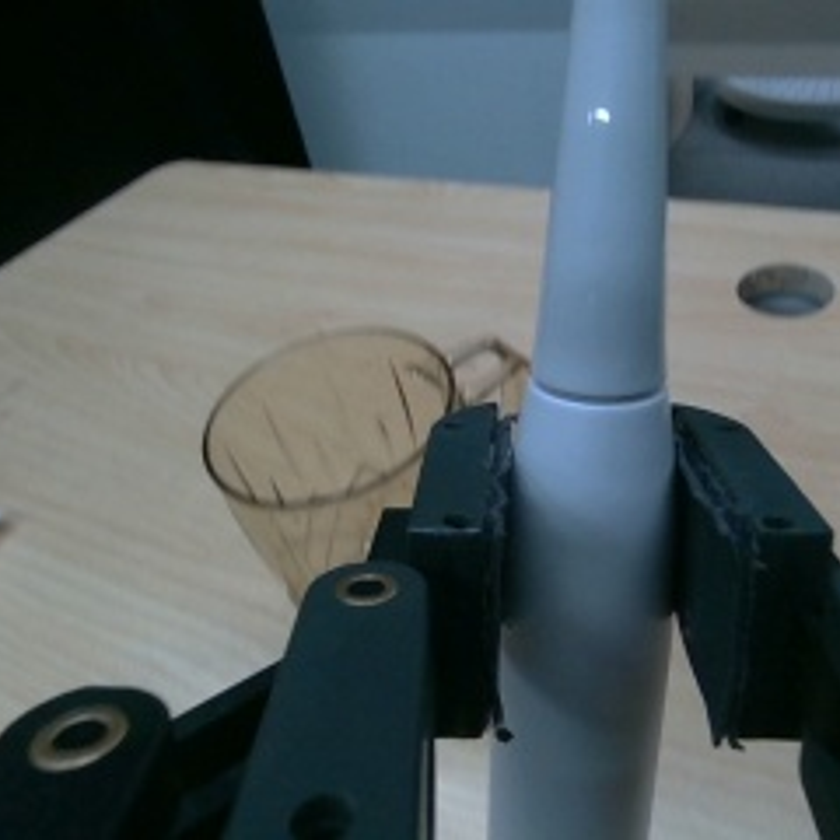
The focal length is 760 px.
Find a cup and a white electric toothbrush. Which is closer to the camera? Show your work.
Cup: pixel (323, 414), depth ≈ 26.8 cm
White electric toothbrush: pixel (586, 600), depth ≈ 9.0 cm
Depths: 9.0 < 26.8
Closer: white electric toothbrush
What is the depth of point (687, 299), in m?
0.408
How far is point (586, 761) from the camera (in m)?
0.096
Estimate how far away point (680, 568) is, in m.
0.095
